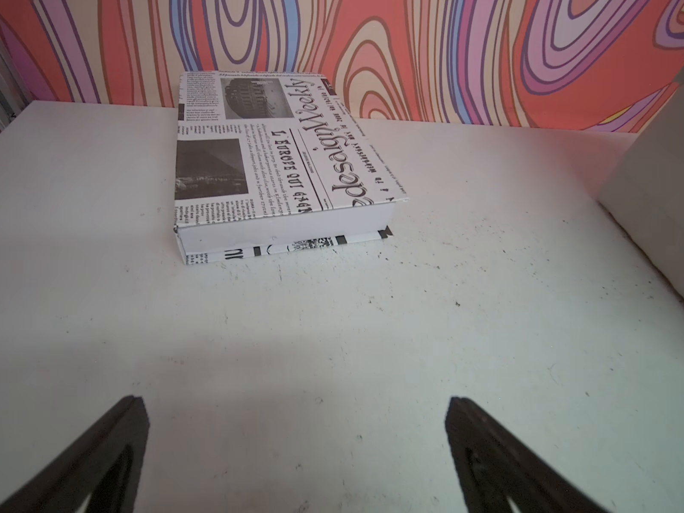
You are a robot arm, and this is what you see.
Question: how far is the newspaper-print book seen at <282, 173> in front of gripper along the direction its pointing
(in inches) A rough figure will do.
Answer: 7 in.

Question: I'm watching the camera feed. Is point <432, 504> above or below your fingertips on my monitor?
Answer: Below.

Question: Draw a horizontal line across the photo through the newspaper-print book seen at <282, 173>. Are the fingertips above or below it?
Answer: Below.

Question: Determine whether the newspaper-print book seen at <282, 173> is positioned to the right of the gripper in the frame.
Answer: Nope.

